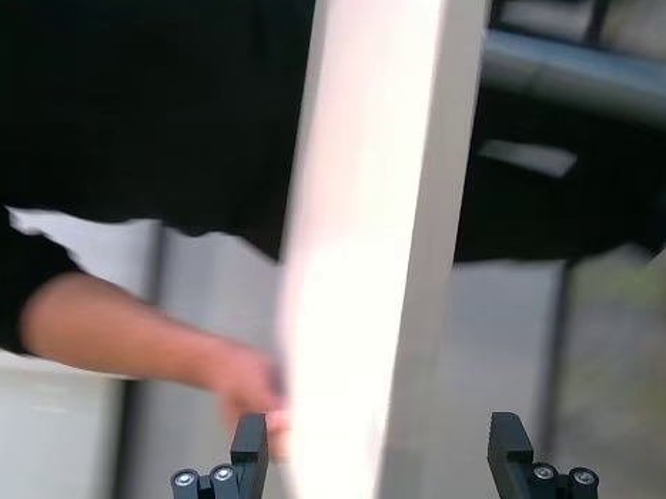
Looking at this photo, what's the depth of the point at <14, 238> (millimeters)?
560 millimeters.
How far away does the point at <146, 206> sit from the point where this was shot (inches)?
24.9 inches.
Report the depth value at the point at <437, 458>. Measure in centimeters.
132.0 centimeters.
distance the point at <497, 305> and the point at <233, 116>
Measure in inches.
38.2 inches.
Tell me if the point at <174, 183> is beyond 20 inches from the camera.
Yes.
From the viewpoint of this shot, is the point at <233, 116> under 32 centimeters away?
No.
